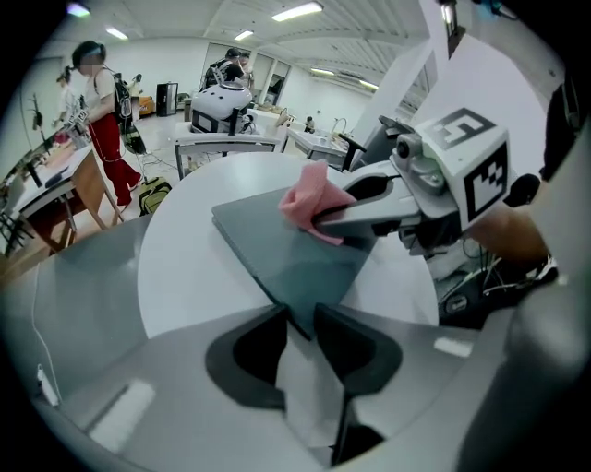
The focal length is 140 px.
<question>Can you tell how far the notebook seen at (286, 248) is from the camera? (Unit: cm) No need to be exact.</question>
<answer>13</answer>
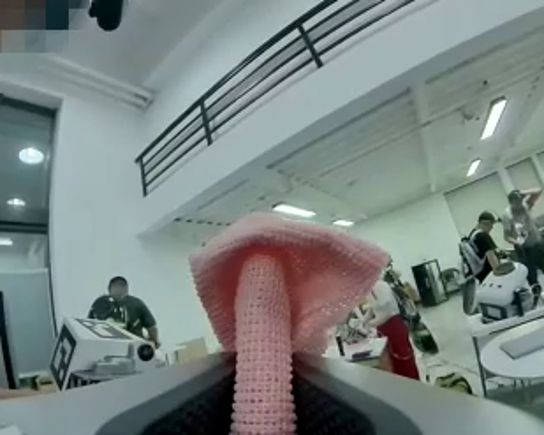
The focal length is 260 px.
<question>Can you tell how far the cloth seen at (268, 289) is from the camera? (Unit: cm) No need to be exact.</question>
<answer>9</answer>
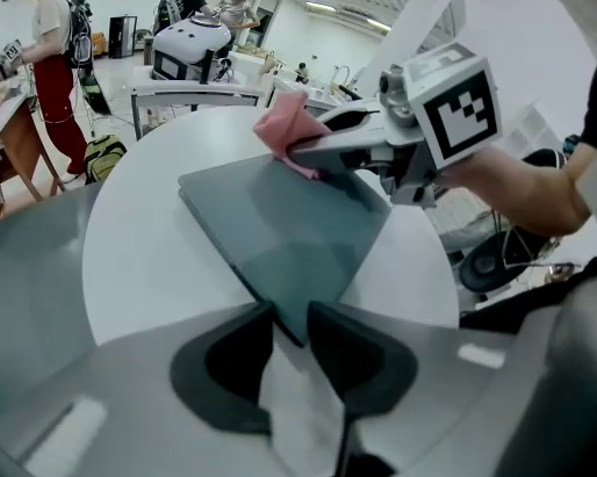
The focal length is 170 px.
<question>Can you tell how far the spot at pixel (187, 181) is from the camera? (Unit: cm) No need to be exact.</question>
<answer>12</answer>
